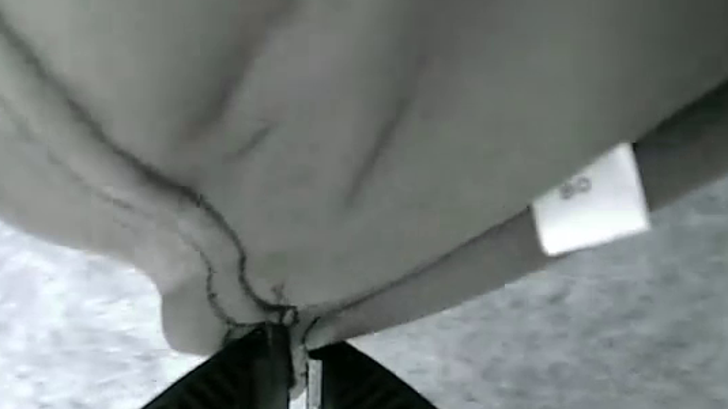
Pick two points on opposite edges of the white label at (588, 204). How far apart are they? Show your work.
Actual span ~ 1.2 cm
Edges: (580, 173), (599, 243)
Span in the image = sqrt((599 - 580)**2 + (243 - 173)**2) = 73 px
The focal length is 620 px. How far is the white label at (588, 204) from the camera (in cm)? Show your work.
Depth = focal length * actual span / span in the image = 620 * 1.2 / 73 = 10.2 cm
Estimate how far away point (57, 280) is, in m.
0.121
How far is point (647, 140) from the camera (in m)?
0.100
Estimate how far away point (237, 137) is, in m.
0.105
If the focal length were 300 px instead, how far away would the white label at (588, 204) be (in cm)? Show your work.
Depth = focal length * actual span / span in the image = 300 * 1.2 / 73 = 4.9 cm
